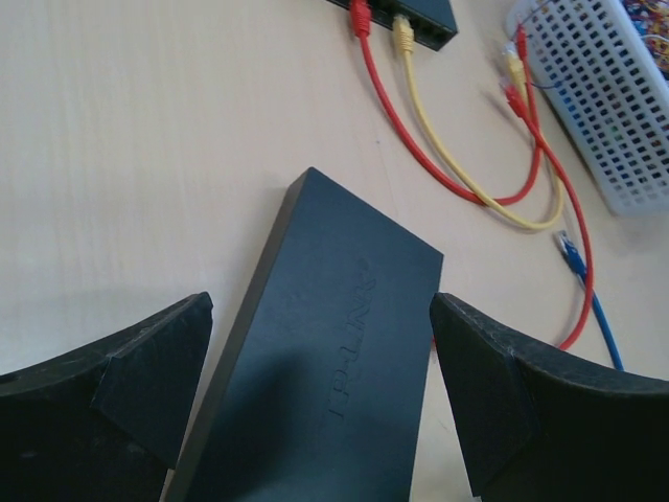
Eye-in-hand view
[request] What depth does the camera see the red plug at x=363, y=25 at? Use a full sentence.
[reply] The distance between the camera and the red plug at x=363, y=25 comes out to 291 millimeters.
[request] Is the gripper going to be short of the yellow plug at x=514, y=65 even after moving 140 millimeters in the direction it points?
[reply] Yes.
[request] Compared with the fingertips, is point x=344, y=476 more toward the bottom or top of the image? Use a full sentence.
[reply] Point x=344, y=476 is nearer the bottom of the image than the fingertips.
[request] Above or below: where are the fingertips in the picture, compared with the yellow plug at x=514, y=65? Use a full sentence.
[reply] In the picture, the fingertips are below the yellow plug at x=514, y=65.
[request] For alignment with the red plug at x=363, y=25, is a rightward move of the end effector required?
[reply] Yes.
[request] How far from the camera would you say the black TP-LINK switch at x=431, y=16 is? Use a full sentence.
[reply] The camera is separated from the black TP-LINK switch at x=431, y=16 by 328 millimeters.
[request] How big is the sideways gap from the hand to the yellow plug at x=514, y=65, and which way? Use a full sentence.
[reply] Compared with the fingertips, the yellow plug at x=514, y=65 sits off to the side by 187 millimeters right.
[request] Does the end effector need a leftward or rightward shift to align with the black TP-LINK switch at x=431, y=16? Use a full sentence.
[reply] Compared with the jaws, the black TP-LINK switch at x=431, y=16 is off to the right.
